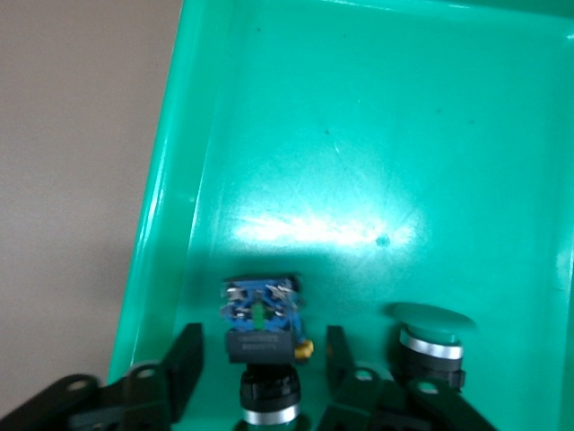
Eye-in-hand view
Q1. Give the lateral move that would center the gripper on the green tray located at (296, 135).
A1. Right 1.5 centimeters

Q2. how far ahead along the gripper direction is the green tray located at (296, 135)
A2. 4.7 centimeters

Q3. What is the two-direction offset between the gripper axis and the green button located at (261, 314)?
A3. Left 0.2 centimeters, then up 1.8 centimeters

